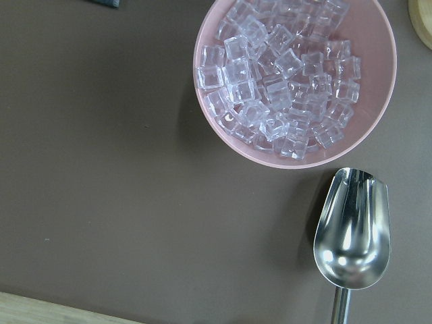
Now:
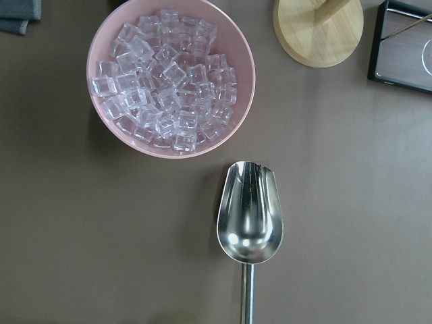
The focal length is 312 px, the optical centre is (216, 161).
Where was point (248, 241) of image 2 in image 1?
[344, 259]
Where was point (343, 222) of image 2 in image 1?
out of view
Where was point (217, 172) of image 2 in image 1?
[315, 177]
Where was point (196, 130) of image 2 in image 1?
[306, 133]
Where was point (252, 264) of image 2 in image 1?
[348, 289]
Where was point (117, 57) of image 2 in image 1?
[224, 41]
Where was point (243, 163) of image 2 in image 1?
[349, 169]
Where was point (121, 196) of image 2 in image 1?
[208, 193]
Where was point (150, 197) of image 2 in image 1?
[239, 198]
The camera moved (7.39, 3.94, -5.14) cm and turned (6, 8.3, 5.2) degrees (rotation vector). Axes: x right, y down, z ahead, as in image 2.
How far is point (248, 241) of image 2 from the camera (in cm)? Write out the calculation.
Same point in image 1: (344, 259)
Lens distortion: small
Without the rotation = (344, 259) rotated by (-6, -8.3, -5.2) degrees = (307, 280)
Parallax in x = 307 − 248 = 59 px
Pixels from centre = 307 − 216 = 91 px
Depth = (focal length × move right − pixels from centre × move ahead) ÷ parallax = (312 × 7.39 − 91 × (-5.14)) ÷ 59 = (2305.68 − (-467.74)) ÷ 59 = 2773.42 ÷ 59 = 47.0 cm
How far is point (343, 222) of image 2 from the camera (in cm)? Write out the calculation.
Same point in image 1: out of view, so can't triangulate
Depth by eye ≈ 51.0 cm
